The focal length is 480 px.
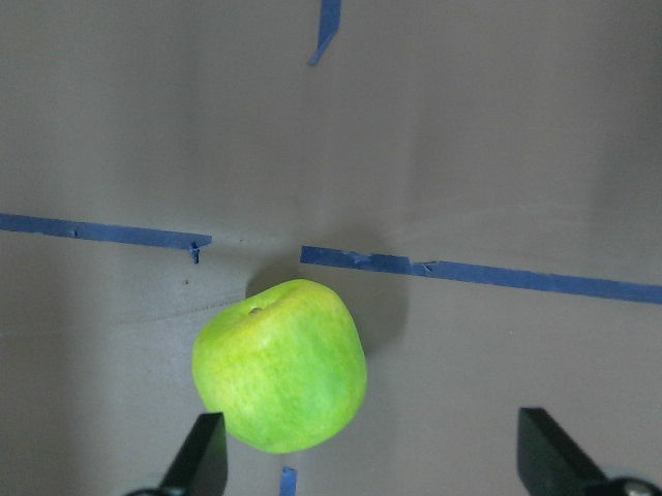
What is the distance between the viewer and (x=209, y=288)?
276mm

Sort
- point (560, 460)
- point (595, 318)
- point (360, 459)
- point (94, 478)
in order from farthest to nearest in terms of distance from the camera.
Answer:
point (94, 478)
point (360, 459)
point (595, 318)
point (560, 460)

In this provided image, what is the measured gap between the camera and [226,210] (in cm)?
26.4

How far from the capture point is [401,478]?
290 mm

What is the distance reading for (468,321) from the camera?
263 mm

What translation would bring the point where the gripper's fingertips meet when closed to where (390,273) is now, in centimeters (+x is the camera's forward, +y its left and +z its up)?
(10.2, -1.9, 4.4)

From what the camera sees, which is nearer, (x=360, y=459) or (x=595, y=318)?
(x=595, y=318)

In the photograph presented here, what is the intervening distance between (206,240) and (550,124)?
7.46 inches

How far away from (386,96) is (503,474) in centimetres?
22.5

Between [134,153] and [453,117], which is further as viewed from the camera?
[134,153]

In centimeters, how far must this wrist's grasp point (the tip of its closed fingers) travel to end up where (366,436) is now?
13.8

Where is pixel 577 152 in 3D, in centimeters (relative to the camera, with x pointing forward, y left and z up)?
(23.8, -12.1, 4.7)

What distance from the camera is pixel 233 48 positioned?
0.802 ft

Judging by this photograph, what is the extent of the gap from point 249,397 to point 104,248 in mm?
135

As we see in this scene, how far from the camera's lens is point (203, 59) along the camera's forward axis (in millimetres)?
247

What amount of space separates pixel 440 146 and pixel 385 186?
0.034 metres

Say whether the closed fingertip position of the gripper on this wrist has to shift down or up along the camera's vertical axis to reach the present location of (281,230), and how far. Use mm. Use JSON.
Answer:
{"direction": "up", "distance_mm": 67}

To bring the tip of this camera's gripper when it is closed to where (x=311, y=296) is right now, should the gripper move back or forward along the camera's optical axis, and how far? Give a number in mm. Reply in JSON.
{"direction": "forward", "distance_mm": 62}

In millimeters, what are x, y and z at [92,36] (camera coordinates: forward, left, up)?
(251, 126, 111)

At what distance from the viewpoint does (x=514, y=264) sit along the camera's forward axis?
9.98 inches

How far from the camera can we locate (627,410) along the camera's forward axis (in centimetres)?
26.5

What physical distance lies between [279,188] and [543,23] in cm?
15.1

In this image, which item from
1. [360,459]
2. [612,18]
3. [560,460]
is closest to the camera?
[560,460]

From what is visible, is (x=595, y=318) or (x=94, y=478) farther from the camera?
(x=94, y=478)

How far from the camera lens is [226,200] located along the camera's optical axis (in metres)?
0.263

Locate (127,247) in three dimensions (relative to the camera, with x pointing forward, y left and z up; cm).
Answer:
(27.5, 11.8, 0.0)
